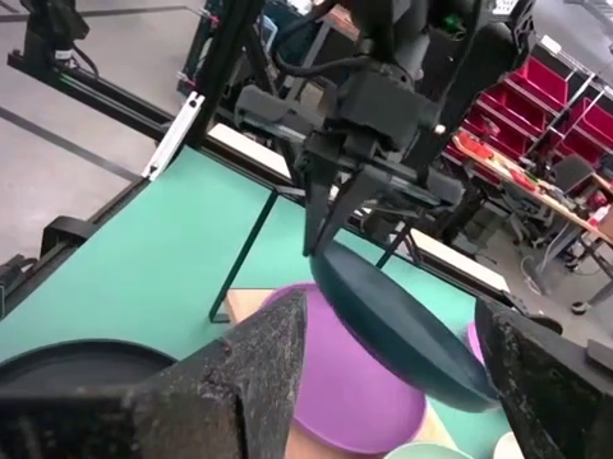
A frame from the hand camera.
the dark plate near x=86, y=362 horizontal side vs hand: Left
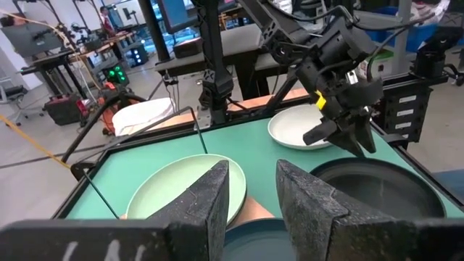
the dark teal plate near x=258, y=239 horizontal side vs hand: Right
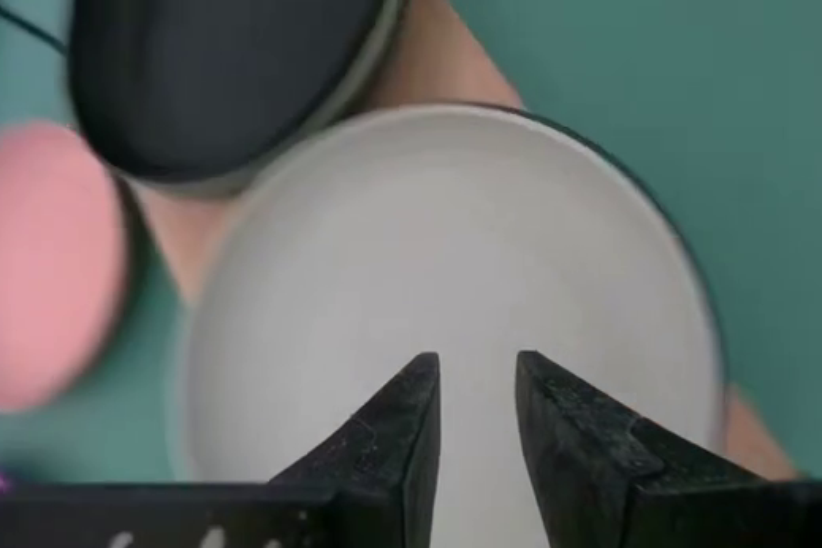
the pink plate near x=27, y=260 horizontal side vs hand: Left
